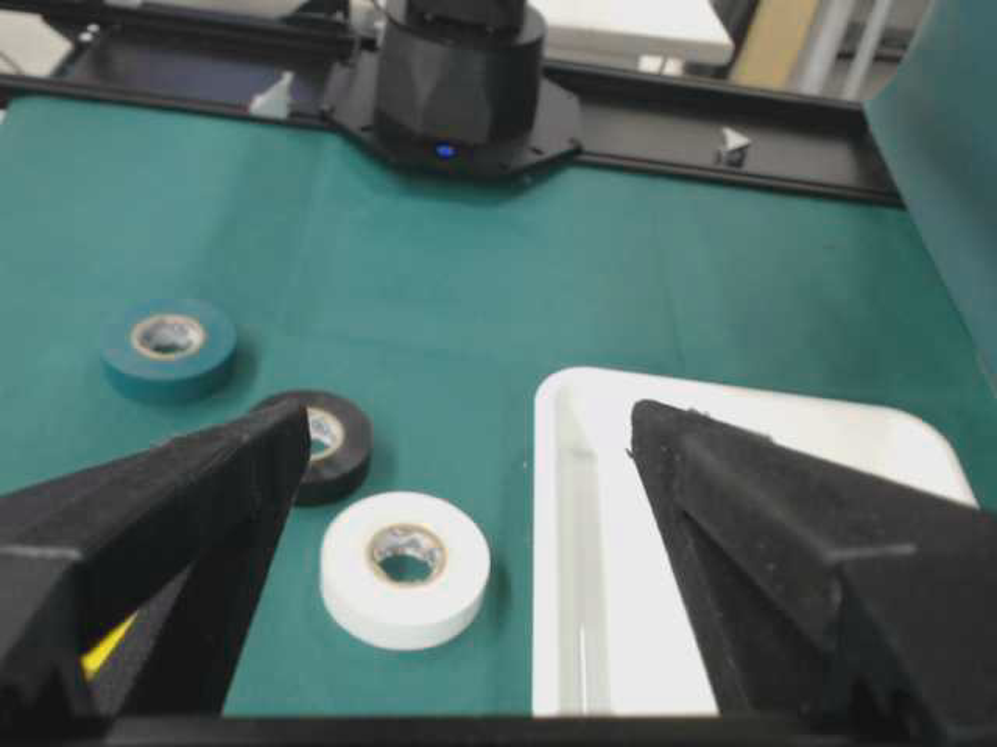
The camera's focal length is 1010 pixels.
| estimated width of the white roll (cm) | 7.6 |
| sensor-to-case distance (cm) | 47.9 |
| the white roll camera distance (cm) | 44.2 |
